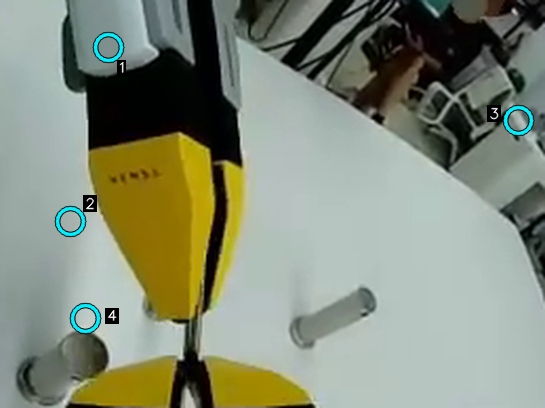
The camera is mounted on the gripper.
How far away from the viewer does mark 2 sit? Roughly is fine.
~25 centimetres
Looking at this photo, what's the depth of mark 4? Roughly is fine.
~22 centimetres
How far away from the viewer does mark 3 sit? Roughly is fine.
~312 centimetres
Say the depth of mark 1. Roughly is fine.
~9 centimetres
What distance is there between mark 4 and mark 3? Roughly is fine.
~364 centimetres
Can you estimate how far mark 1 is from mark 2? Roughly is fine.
~18 centimetres
